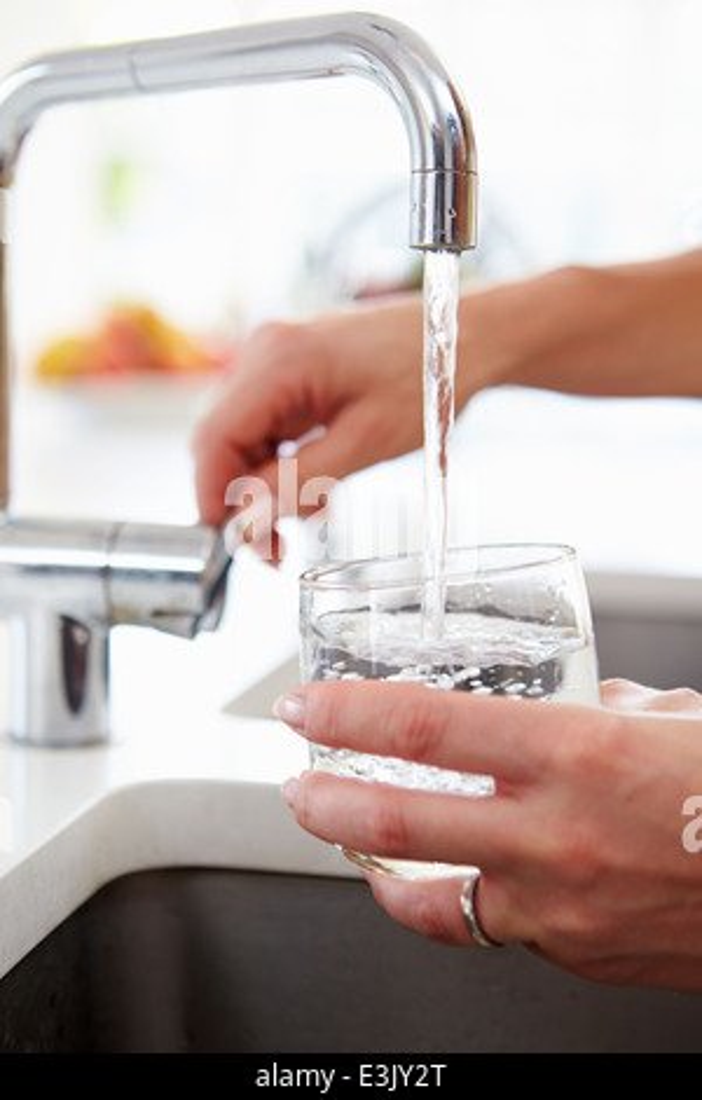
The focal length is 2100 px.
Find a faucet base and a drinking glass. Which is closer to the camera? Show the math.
Faucet base: pixel (62, 682), depth ~ 77.2 cm
Drinking glass: pixel (448, 647), depth ~ 60.2 cm
Comparison: 60.2 < 77.2
Answer: drinking glass
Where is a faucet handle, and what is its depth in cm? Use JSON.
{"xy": [167, 576], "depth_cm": 75.1}
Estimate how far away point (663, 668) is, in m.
1.058
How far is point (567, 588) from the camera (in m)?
0.618
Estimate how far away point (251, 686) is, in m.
0.863
